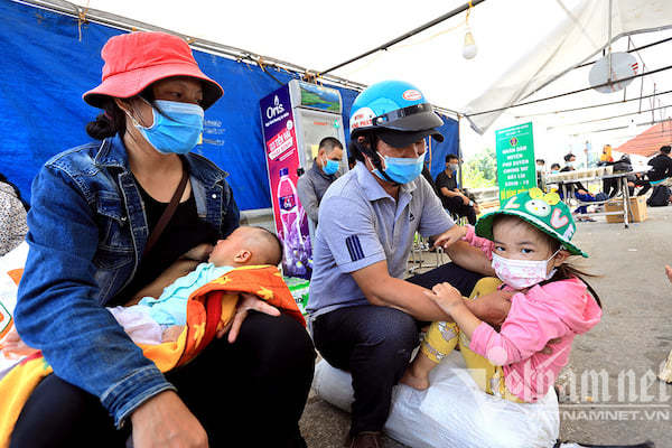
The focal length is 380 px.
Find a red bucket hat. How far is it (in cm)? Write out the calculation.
Pixel: (147, 66)
Edges: (103, 67), (218, 84)
Apparent size = √((218 - 103)² + (84 - 67)²) = 116 px
Physical size ≈ 24.0 cm
Distance = focal length × physical size / apparent size = 380 × 24.0 / 116 = 78.6 cm
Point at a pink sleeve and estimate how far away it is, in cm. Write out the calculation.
Pixel: (519, 332)
Edges: (474, 351), (557, 316)
Apparent size = √((557 - 474)² + (351 - 316)²) = 90 px
Physical size ≈ 20.1 cm
Distance = focal length × physical size / apparent size = 380 × 20.1 / 90 = 84.9 cm
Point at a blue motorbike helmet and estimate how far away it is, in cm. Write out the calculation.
Pixel: (391, 119)
Edges: (350, 130), (432, 108)
Apparent size = √((432 - 350)² + (130 - 108)²) = 85 px
Physical size ≈ 23.8 cm
Distance = focal length × physical size / apparent size = 380 × 23.8 / 85 = 106.4 cm
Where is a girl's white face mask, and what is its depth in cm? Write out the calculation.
Pixel: (522, 271)
Edges: (493, 268), (554, 271)
Apparent size = √((554 - 493)² + (271 - 268)²) = 61 px
Physical size ≈ 15.0 cm
Distance = focal length × physical size / apparent size = 380 × 15.0 / 61 = 93.4 cm
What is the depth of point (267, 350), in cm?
71.1
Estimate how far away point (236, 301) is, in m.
0.810
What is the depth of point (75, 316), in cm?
60.7
